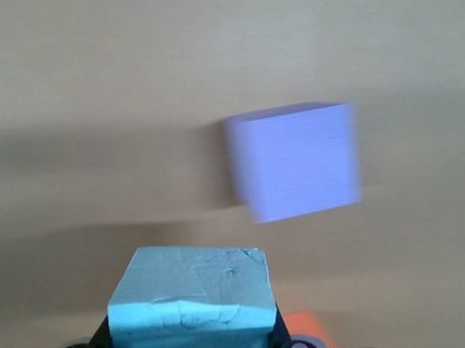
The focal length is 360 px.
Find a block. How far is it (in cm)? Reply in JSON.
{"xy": [193, 309], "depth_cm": 13.3}
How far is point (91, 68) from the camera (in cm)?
23.1
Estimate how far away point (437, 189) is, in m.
0.29
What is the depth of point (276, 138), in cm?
19.3
